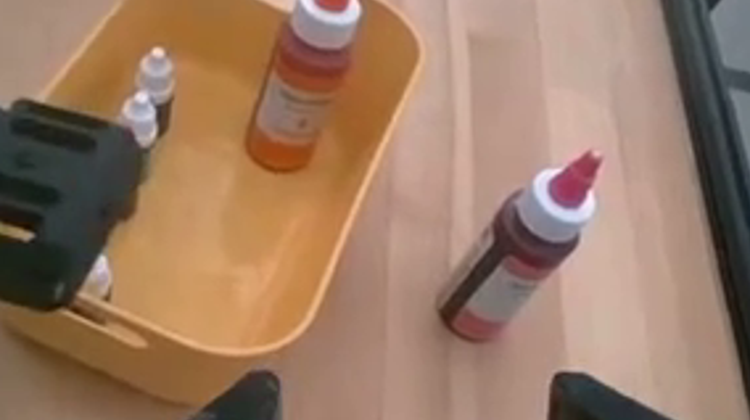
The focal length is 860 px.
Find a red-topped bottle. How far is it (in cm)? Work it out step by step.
Pixel: (524, 239)
Edge pixels: (495, 218), (553, 268)
Size in the image = √((553 - 495)² + (268 - 218)²) = 77 px
True size ≈ 3.1 cm
Depth = focal length × true size / size in the image = 860 × 3.1 / 77 = 34.6 cm
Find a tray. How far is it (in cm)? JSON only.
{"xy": [215, 175], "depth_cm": 41.5}
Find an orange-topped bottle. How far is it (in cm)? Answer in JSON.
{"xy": [307, 43], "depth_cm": 36.5}
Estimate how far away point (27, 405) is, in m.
0.34
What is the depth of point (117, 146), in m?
0.22
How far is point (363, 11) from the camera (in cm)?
39.8
